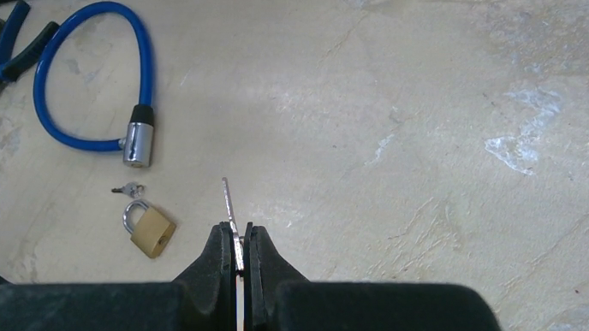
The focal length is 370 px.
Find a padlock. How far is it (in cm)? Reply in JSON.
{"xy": [153, 230], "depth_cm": 32.8}
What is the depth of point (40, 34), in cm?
47.9
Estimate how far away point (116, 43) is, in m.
0.436
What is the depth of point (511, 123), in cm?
24.4
